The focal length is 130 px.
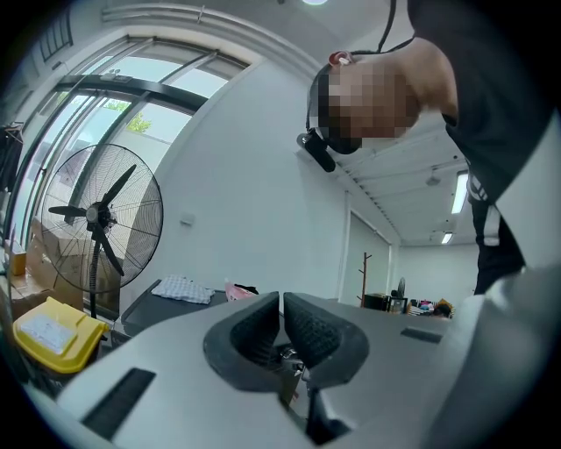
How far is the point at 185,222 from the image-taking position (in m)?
0.75

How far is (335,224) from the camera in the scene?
148.1 centimetres

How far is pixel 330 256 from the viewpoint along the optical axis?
1.41 meters

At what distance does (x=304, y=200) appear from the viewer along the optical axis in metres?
1.26

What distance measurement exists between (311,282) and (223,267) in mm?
871

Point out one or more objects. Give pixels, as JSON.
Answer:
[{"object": "standing fan", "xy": [101, 220]}]

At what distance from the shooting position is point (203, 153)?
0.82m

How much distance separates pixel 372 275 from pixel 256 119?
3056 millimetres

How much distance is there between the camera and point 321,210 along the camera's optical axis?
137.1 cm

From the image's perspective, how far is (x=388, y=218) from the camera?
7.344ft

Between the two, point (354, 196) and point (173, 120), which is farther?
point (354, 196)

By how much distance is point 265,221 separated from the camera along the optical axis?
1041 millimetres

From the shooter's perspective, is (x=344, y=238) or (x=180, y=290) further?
(x=344, y=238)

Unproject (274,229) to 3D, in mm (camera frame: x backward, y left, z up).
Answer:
(-1080, 38, -35)

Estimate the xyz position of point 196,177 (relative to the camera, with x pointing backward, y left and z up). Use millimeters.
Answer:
(-796, 567, 327)

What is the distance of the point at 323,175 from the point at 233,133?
40.98 inches

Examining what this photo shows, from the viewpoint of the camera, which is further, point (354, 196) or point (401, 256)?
point (401, 256)

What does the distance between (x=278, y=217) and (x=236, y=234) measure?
37.7cm
